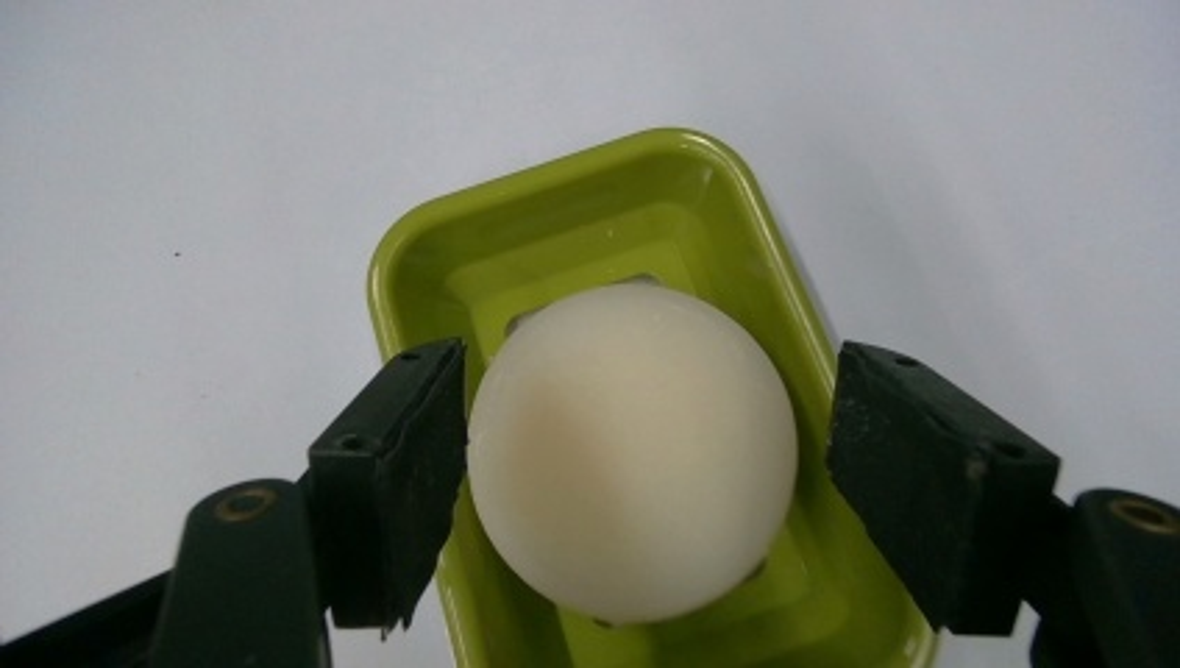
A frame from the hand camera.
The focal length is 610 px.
i wonder if the round cream soap is wider than 4.5 centimetres
Answer in JSON.
=> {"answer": true}
Quick one: depth of the small lime-green dish, in centimeters? Answer in JSON.
=> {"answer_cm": 15.4}
what's the real distance the round cream soap seen at (633, 449) to the small lime-green dish seen at (557, 235)
In centimeters, please. Answer in JSON.
=> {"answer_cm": 6.5}
